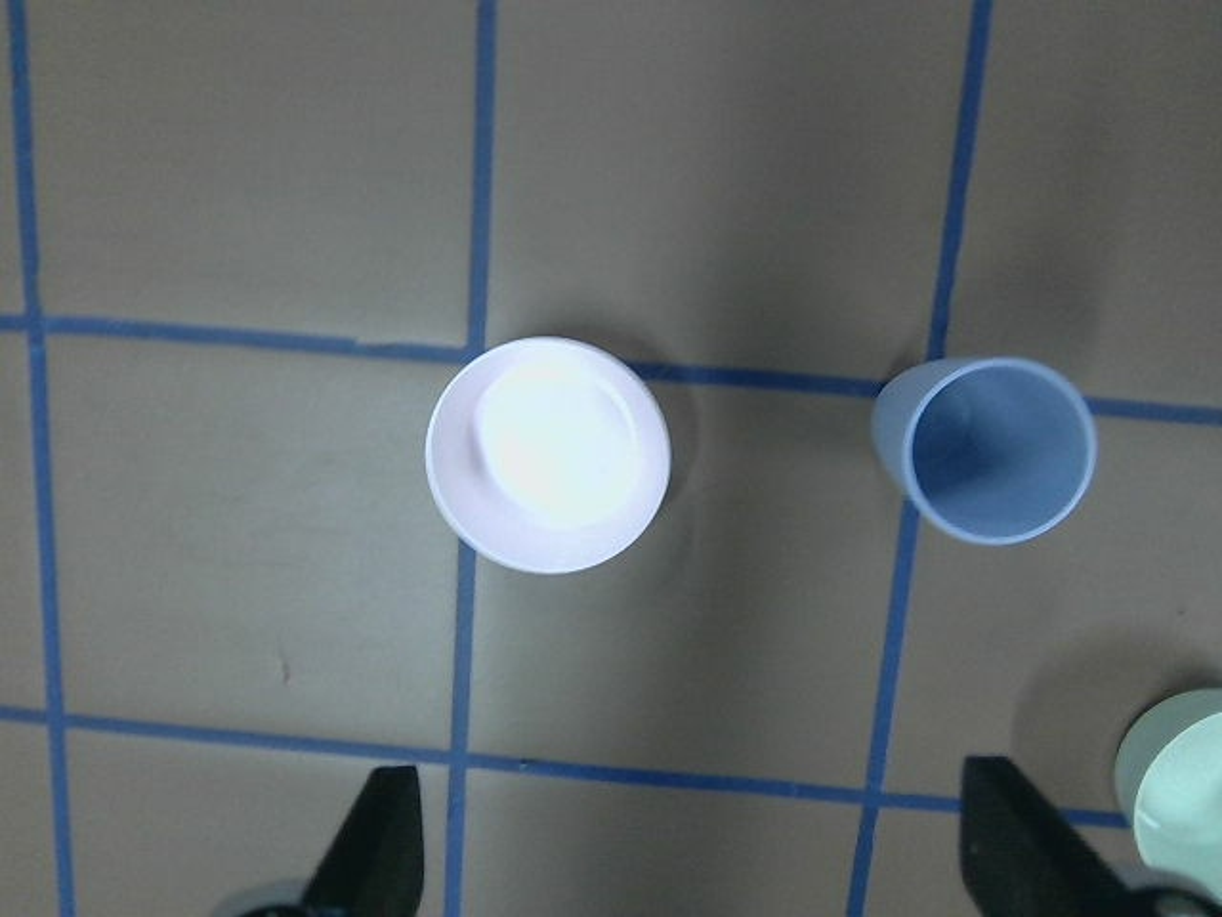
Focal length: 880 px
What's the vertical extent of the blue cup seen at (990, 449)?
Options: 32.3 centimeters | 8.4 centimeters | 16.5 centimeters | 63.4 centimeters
8.4 centimeters
